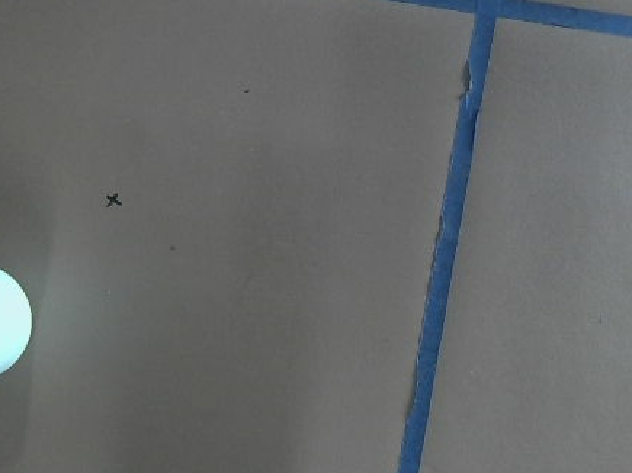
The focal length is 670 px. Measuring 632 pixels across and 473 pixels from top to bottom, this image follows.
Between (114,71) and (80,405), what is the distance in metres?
0.17

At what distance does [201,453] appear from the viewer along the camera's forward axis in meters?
0.33

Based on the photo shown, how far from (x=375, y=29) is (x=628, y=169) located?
140 millimetres

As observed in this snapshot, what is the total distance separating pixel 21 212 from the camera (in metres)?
0.34

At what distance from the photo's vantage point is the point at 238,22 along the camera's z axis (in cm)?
33.7

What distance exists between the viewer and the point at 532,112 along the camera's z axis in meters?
0.33

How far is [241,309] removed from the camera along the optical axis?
32.9 cm

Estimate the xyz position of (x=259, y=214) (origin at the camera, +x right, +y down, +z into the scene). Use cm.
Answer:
(-2.8, -1.1, 33.1)

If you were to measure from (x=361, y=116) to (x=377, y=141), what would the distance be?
14 millimetres

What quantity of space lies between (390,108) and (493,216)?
73 mm

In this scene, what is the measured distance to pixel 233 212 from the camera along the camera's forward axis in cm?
33.2

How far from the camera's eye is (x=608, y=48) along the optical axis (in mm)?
327

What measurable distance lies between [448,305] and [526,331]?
1.57 inches

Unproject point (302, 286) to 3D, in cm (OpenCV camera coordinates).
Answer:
(-0.6, 2.5, 32.8)

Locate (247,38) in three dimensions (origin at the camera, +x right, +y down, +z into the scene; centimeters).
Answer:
(-3.4, -9.8, 33.7)

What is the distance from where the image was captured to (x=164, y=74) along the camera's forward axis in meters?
0.34

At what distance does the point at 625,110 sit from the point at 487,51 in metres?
0.07

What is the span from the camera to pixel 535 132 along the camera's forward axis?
326 mm
